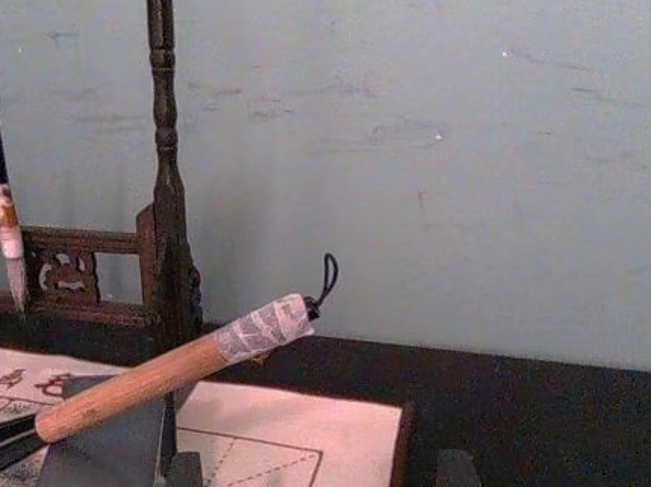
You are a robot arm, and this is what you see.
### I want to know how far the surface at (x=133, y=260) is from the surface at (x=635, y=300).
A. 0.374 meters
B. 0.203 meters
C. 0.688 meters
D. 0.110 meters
A.

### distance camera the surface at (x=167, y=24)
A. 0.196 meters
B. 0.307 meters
B.

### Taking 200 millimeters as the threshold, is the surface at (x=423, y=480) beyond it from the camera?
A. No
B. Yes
B.

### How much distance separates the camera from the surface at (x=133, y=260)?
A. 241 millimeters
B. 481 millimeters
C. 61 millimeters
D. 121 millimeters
B.

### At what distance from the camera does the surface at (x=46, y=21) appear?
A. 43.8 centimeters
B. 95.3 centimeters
A.

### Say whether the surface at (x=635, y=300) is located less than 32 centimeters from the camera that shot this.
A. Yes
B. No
B.

